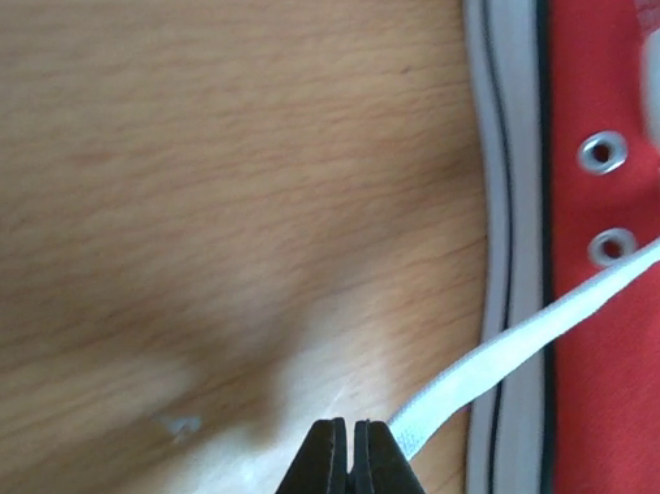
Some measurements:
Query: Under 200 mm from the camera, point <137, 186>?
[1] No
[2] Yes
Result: 2
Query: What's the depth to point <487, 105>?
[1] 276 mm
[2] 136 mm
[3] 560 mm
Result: 2
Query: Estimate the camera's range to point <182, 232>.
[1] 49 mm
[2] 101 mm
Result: 2
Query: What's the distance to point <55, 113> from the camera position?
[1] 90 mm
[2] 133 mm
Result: 1
